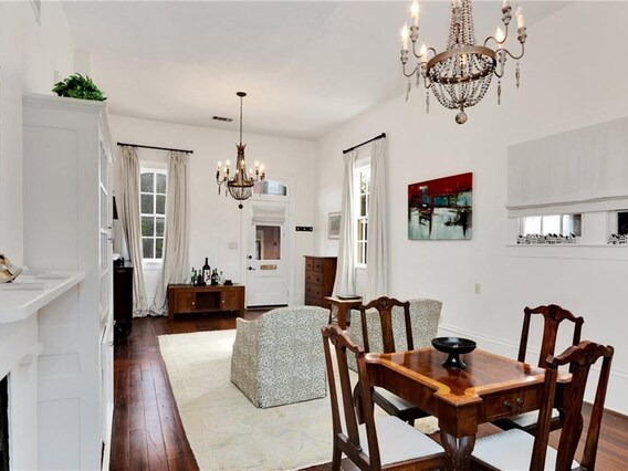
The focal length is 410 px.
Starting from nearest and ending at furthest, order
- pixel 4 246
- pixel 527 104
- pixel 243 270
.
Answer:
1. pixel 4 246
2. pixel 527 104
3. pixel 243 270

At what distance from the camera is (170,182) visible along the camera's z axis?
742 cm

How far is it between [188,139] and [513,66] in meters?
5.61

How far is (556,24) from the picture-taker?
12.6 feet

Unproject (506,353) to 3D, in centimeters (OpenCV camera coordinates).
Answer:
(199, 121, 422)

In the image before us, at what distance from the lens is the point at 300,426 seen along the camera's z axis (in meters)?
3.00

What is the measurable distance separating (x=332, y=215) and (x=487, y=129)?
380 cm

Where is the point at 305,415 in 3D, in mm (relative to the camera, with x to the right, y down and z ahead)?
(-64, 1398, 3196)

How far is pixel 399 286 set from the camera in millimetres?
5911

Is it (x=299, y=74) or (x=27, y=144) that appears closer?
(x=27, y=144)

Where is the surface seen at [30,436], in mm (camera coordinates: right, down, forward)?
(-1317, 932, 1911)

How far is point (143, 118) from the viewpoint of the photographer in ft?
23.9

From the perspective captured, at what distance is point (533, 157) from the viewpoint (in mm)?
4002

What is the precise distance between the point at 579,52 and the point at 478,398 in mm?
3449

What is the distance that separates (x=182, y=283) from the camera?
7351mm

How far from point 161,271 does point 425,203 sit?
15.4 feet

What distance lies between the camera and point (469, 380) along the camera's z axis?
1939 millimetres

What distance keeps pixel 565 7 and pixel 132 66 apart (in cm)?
472

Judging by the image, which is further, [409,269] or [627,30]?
[409,269]

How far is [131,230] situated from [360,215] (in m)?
3.94

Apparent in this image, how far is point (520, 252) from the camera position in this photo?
13.6 ft

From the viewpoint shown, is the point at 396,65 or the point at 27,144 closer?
the point at 27,144

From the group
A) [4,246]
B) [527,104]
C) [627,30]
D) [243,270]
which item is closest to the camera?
[4,246]
